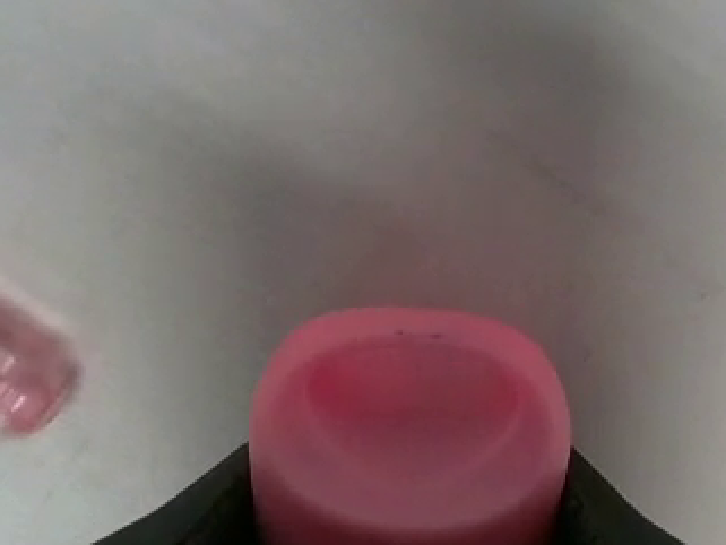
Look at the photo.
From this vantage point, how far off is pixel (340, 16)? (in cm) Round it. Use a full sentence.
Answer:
The camera sees pixel (340, 16) at a depth of 12cm.
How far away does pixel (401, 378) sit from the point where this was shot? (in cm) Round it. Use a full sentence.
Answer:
From where the picture was taken, pixel (401, 378) is about 12cm away.
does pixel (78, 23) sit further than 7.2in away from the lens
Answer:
no
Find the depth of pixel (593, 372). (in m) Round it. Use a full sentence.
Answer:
Pixel (593, 372) has a depth from the camera of 0.14m.
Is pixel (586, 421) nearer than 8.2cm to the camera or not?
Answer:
no
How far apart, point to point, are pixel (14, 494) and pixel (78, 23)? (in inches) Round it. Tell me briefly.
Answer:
Straight-line distance, pixel (14, 494) to pixel (78, 23): 4in.
